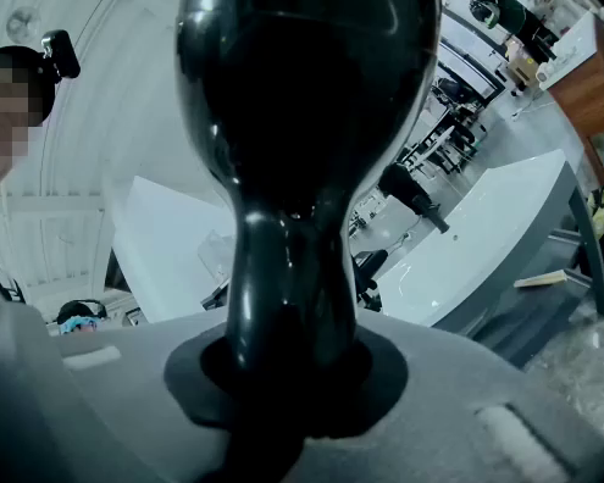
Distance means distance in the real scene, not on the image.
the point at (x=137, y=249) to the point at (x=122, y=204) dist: 47 centimeters.
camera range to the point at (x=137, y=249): 115 centimeters.
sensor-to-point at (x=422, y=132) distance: 214 centimeters.
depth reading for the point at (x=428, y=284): 53 centimeters.
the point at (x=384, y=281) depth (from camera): 74 centimeters.
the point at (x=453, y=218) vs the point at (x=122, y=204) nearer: The point at (x=453, y=218).
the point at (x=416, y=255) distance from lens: 68 centimeters.
